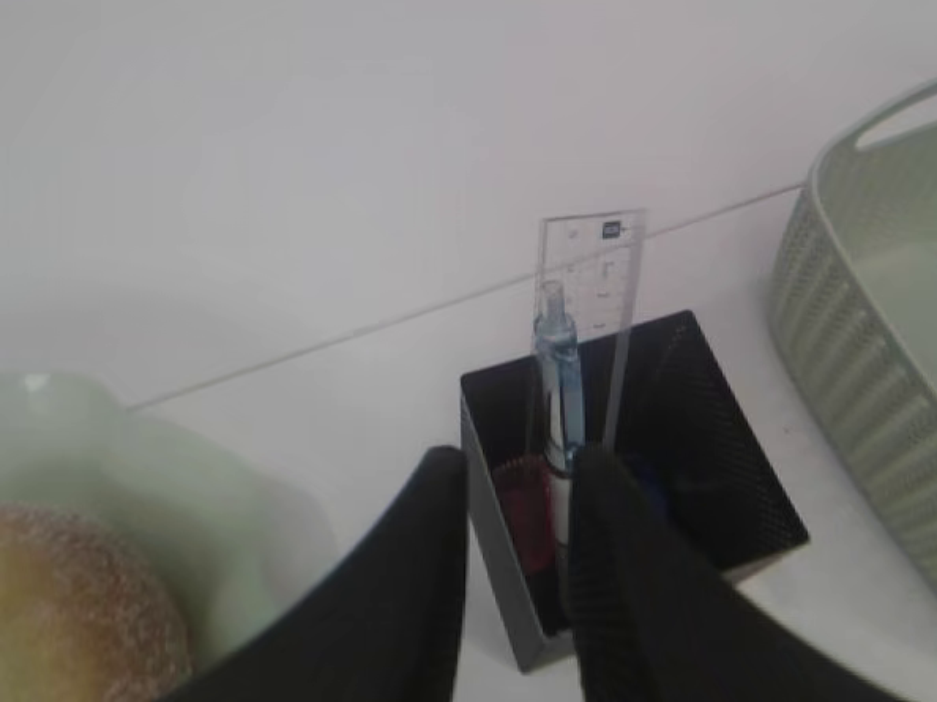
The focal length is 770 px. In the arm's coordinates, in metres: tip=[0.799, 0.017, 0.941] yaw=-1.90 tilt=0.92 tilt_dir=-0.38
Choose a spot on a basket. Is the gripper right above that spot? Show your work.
Basket: at (892, 268)
Spot straight below the gripper: (482, 657)
Gap right in the picture ≈ 0.186 m
Gap up in the picture ≈ 0.165 m
Picture right, in the arm's axes = (cos(yaw), sin(yaw)) = (cos(-1.90), sin(-1.90)) = (-0.323, -0.946)
Picture up, in the arm's axes = (-sin(yaw), cos(yaw)) = (0.946, -0.323)
Move = gap right × picture right + gap up × picture up = 0.186 × (-0.323, -0.946) + 0.165 × (0.946, -0.323) = (0.096, -0.229) m
Target = tip + move = (0.799, 0.017) + (0.096, -0.229) = (0.895, -0.212) m
Length of the move = √(0.096² + (-0.229)²) = 0.248 m
Lined up (within 0.02 m)? 0.248 ≥ 0.02, so no
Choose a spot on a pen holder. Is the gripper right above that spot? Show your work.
Pen holder: at (688, 445)
Spot straight below the gripper: (482, 657)
Gap right in the picture ≈ 0.063 m
Gap up in the picture ≈ 0.054 m
Picture right, in the arm's axes = (cos(yaw), sin(yaw)) = (cos(-1.90), sin(-1.90)) = (-0.323, -0.946)
Picture up, in the arm's axes = (-sin(yaw), cos(yaw)) = (0.946, -0.323)
Move = gap right × picture right + gap up × picture up = 0.063 × (-0.323, -0.946) + 0.054 × (0.946, -0.323) = (0.031, -0.077) m
Target = tip + move = (0.799, 0.017) + (0.031, -0.077) = (0.830, -0.060) m
Length of the move = √(0.031² + (-0.077)²) = 0.083 m
Lined up (within 0.02 m)? 0.083 ≥ 0.02, so no
